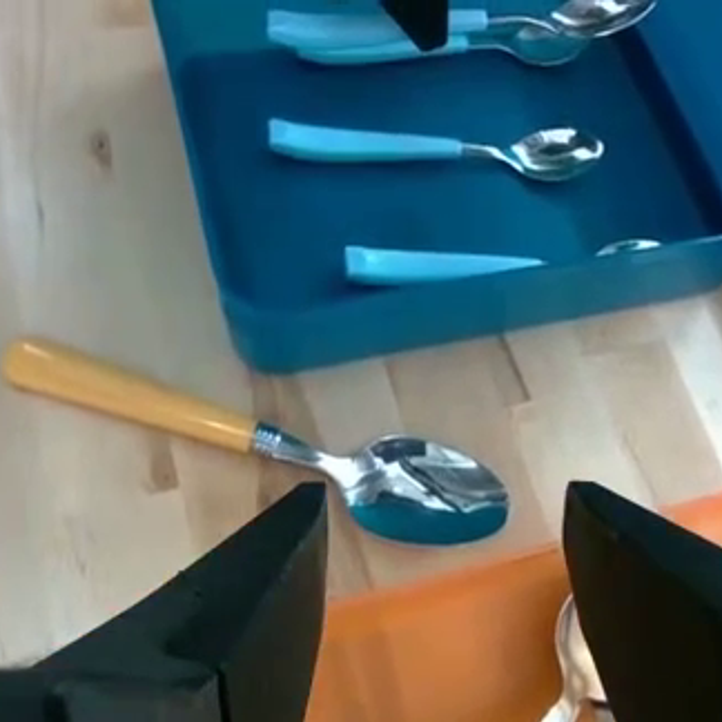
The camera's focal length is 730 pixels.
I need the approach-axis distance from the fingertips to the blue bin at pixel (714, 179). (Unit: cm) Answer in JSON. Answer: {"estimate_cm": 27.0}
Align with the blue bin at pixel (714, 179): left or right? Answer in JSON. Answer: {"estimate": "right"}
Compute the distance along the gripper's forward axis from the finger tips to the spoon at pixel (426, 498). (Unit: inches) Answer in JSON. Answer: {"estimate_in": 5.3}
